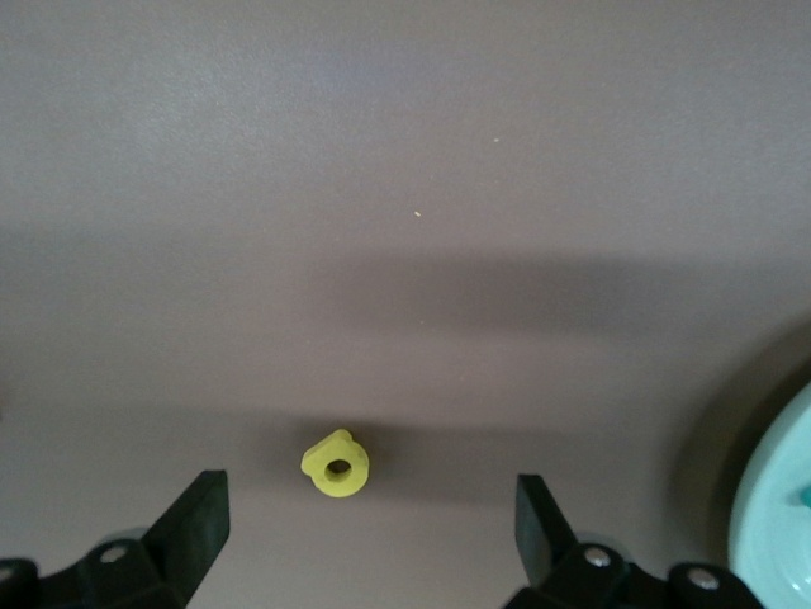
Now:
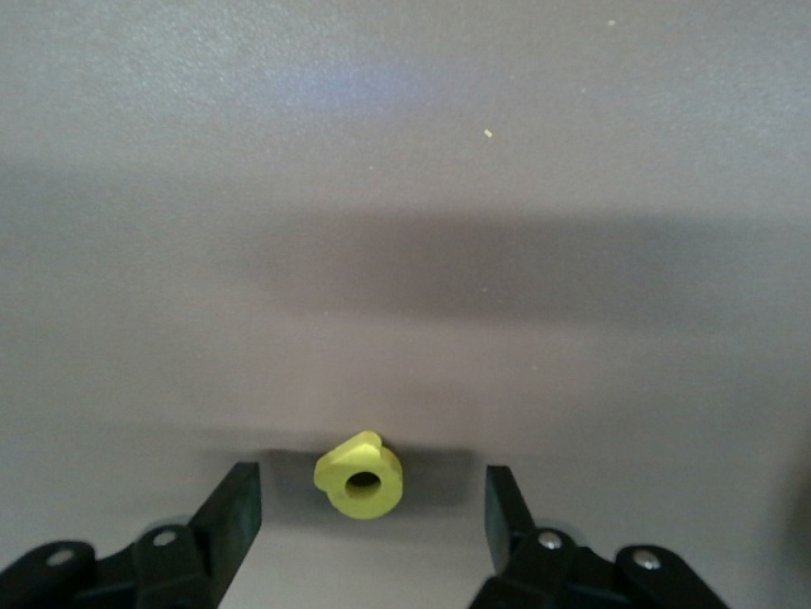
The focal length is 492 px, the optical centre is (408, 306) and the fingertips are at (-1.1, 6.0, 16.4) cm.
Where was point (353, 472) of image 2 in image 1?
[330, 461]
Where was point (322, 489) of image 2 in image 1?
[307, 473]
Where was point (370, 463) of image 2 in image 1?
[343, 453]
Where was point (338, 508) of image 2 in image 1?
[320, 488]
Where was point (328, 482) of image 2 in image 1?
[312, 469]
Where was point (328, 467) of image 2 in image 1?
[311, 458]
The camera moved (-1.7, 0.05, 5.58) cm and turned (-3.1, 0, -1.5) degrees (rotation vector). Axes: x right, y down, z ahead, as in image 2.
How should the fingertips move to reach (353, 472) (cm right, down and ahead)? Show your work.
In image 1: (330, 461)
Lens distortion: small
Corrected for the turn = (330, 461) rotated by (3.1, 0, 1.5) degrees = (328, 430)
Parallax in y = 430 - 472 = -42 px
Pixels from centre = 430 - 306 = 124 px
Depth = (focal length * move down - pixels from centre * move ahead) / parallax = (492 * 0.05 - 124 * 5.58) / (-42) = (24.6 - 691.92) / (-42) = -667.32 / (-42) = 15.9 cm
Right of the camera = (x - centre x) * depth / focal length = (353 - 408) * 15.9 / 492 = -1.8 cm
Down from the camera = (y - centre y) * depth / focal length = (472 - 306) * 15.9 / 492 = 5.4 cm
Offset = (right, down, depth) - fingertips = (-1.8, 5.4, 15.9) - (-1.1, 6.0, 16.4) = (-0.7, -0.6, -0.5) cm
Between the fingers? yes
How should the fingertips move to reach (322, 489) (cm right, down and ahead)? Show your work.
In image 1: (307, 473)
Lens distortion: small
Corrected for the turn = (307, 473) rotated by (3.1, 0, 1.5) degrees = (305, 441)
Parallax in y = 441 - 489 = -48 px
Pixels from centre = 441 - 306 = 135 px
Depth = (focal length * move down - pixels from centre * move ahead) / parallax = (492 * 0.05 - 135 * 5.58) / (-48) = (24.6 - 753.3) / (-48) = -728.7 / (-48) = 15.2 cm
Right of the camera = (x - centre x) * depth / focal length = (322 - 408) * 15.2 / 492 = -2.7 cm
Down from the camera = (y - centre y) * depth / focal length = (489 - 306) * 15.2 / 492 = 5.7 cm
Offset = (right, down, depth) - fingertips = (-2.7, 5.7, 15.2) - (-1.1, 6.0, 16.4) = (-1.6, -0.3, -1.2) cm
Between the fingers? yes
